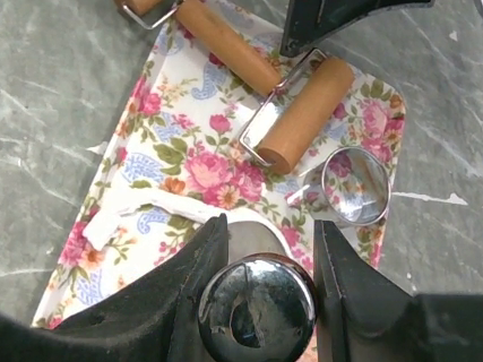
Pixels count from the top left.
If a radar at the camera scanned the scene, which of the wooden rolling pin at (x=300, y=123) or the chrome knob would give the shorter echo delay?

The chrome knob.

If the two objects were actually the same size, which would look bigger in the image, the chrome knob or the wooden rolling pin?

The chrome knob.

